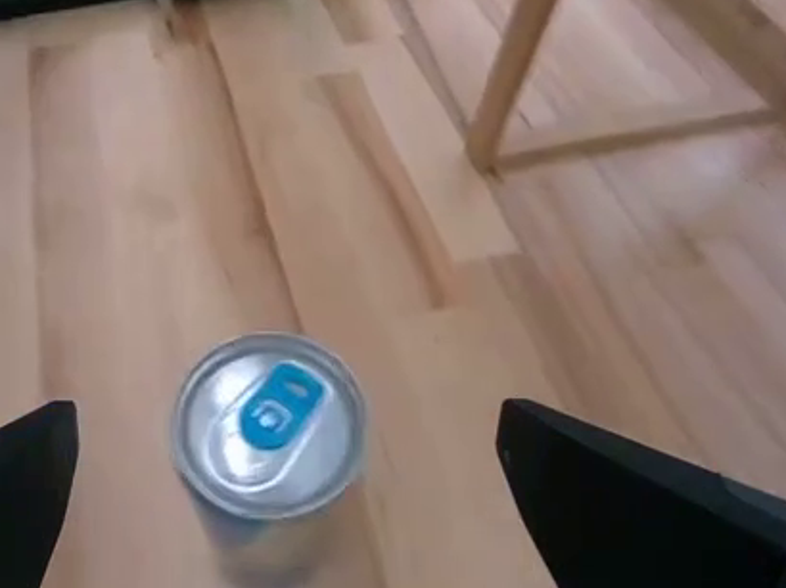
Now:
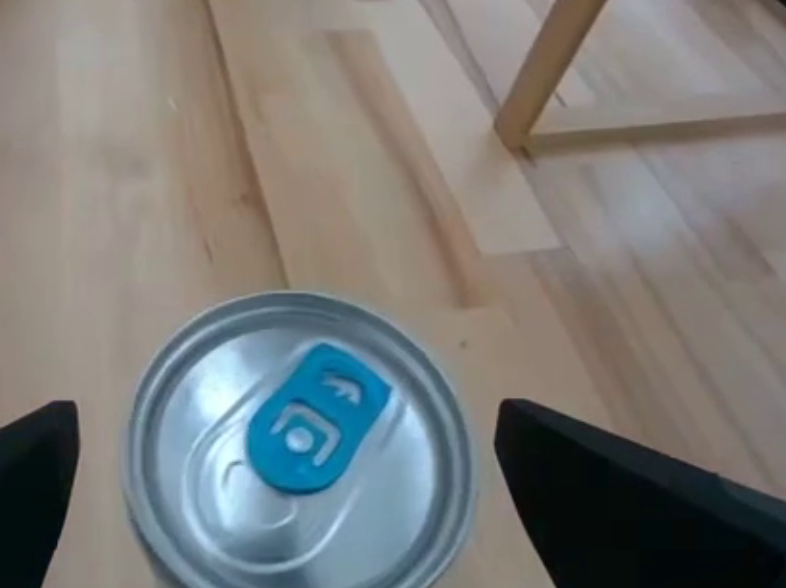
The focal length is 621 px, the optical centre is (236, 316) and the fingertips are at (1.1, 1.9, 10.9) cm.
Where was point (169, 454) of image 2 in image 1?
[196, 429]
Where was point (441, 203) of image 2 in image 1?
[418, 221]
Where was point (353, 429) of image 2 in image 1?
[300, 413]
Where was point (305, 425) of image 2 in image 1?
[273, 411]
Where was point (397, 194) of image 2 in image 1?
[381, 216]
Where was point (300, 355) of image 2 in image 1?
[271, 371]
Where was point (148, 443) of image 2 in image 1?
[184, 423]
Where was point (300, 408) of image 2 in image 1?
[270, 402]
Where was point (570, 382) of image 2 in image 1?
[524, 365]
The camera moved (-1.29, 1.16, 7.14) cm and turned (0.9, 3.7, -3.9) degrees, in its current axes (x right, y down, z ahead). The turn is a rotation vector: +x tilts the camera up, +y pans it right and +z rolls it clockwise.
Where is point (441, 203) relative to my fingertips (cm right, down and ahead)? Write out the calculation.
Match in image 1: (418, 221)
Lens distortion: small
Corrected for the turn = (418, 221) rotated by (-0.9, -3.7, 3.9) degrees = (380, 243)
Shift in x = 380 - 441 = -61 px
Pixels from centre = 380 - 236 = 144 px
Depth = (focal length · move right - pixels from centre · move ahead) / shift = (621 · (-1.29) - 144 · 7.14) / (-61) = (-801.09 - 1028.16) / (-61) = -1829.25 / (-61) = 30.0 cm
Right of the camera = (x - centre x) · depth / focal length = (441 - 236) · 30.0 / 621 = 9.9 cm
Down from the camera = (y - centre y) · depth / focal length = (203 - 316) · 30.0 / 621 = -5.5 cm
From the fingertips = (right, down, depth) - fingertips = (9.9, -5.5, 30.0) - (1.1, 1.9, 10.9) = (8.8, -7.4, 19.1) cm
Is that point where the fingertips would close? no
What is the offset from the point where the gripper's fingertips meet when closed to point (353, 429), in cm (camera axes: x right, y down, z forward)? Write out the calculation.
Match in image 1: (300, 413)
Lens distortion: small
Corrected for the turn = (300, 413) rotated by (-0.9, -3.7, 3.9) degrees = (253, 425)
Shift in x = 253 - 353 = -100 px
Pixels from centre = 253 - 236 = 17 px
Depth = (focal length · move right - pixels from centre · move ahead) / shift = (621 · (-1.29) - 17 · 7.14) / (-100) = (-801.09 - 121.38) / (-100) = -922.47 / (-100) = 9.2 cm
Right of the camera = (x - centre x) · depth / focal length = (353 - 236) · 9.2 / 621 = 1.7 cm
Down from the camera = (y - centre y) · depth / focal length = (429 - 316) · 9.2 / 621 = 1.7 cm
From the fingertips = (right, down, depth) - fingertips = (1.7, 1.7, 9.2) - (1.1, 1.9, 10.9) = (0.6, -0.2, -1.7) cm
Is that point where the fingertips would close? yes
